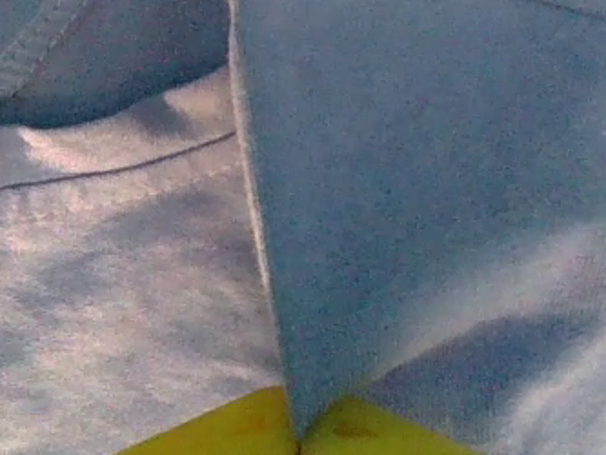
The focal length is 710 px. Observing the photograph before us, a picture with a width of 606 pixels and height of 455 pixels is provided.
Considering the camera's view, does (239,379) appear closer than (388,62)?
No

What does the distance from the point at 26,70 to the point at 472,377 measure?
4.03 inches

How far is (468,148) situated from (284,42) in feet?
0.132

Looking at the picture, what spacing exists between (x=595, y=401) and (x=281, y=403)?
96 millimetres

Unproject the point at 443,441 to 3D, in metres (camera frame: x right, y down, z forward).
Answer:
(0.015, 0.023, 0.078)

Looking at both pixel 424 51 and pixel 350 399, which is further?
pixel 424 51

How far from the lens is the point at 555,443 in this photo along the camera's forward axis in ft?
0.508

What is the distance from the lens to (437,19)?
13.1 centimetres

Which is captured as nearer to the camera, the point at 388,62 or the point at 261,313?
the point at 388,62

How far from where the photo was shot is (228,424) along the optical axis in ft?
0.267

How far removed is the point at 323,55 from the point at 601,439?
10.5cm

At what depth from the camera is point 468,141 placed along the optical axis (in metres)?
0.134

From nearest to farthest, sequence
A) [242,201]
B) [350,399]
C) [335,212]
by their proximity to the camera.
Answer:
1. [350,399]
2. [335,212]
3. [242,201]

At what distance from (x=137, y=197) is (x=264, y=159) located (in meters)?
0.034

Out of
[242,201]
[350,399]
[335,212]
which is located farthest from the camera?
[242,201]

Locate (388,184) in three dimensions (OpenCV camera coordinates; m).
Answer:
(0.015, -0.008, 0.128)

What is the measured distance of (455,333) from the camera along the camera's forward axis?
0.447 ft

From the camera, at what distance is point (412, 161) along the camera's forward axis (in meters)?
0.130

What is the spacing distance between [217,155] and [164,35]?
26 millimetres

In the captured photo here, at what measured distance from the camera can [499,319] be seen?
0.139 metres

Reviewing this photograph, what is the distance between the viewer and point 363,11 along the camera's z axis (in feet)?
0.416

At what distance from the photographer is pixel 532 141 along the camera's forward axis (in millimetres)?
137

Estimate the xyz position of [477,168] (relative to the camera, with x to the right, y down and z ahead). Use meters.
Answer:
(0.033, -0.011, 0.134)
